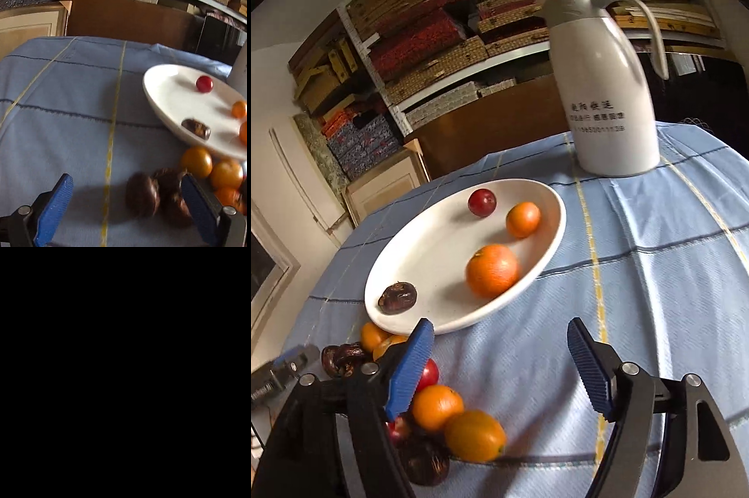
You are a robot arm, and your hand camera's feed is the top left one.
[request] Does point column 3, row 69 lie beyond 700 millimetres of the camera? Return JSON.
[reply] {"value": false}
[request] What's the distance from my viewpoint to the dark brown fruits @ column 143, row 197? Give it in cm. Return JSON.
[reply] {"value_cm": 12.6}
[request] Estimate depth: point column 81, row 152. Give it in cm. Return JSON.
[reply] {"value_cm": 18.7}
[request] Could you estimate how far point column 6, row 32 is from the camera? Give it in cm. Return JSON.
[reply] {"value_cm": 83.1}
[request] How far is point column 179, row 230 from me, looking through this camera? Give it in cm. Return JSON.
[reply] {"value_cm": 13.6}
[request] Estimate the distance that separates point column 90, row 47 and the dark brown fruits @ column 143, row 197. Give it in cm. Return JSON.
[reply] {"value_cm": 42.2}
